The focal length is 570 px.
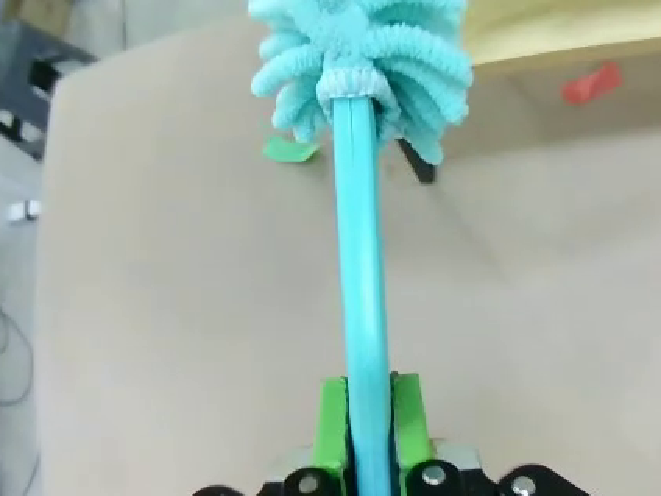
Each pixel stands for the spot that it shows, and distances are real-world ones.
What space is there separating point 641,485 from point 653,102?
0.28 meters

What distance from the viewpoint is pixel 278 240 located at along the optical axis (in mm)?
454

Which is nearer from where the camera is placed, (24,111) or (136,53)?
(136,53)

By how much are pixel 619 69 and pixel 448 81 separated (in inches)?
13.61

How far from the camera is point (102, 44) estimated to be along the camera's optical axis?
182.2 cm

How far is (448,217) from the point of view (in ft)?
1.36

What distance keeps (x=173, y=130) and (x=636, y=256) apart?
411mm

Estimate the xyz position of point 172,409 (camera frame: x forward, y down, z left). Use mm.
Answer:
(456, 137, 134)

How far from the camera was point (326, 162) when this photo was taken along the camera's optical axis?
1.490 feet

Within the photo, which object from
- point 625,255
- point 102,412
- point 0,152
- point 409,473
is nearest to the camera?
point 409,473

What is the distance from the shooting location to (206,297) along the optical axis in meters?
0.47

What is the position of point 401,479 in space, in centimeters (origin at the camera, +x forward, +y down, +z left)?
(11.0, 4.8, -1.5)

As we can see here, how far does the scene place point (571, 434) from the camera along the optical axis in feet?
1.16

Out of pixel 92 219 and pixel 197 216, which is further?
pixel 92 219

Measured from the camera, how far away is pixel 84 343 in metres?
0.50

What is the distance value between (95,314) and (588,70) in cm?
47.9

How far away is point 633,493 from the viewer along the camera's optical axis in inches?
12.99

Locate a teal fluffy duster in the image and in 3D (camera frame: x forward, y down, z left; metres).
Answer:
(365, 3), at (0.117, -0.054, -0.008)
